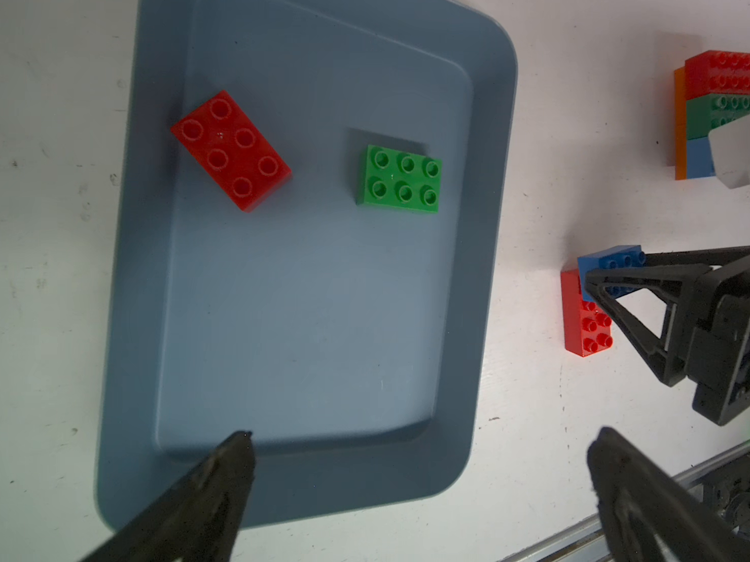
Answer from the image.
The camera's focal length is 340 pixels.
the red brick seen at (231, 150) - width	3 centimeters.
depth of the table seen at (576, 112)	28 centimeters.
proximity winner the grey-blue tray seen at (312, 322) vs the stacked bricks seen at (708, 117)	The grey-blue tray.
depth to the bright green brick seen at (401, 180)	21 centimeters.
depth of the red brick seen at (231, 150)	17 centimeters.
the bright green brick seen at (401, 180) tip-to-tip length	5 centimeters.
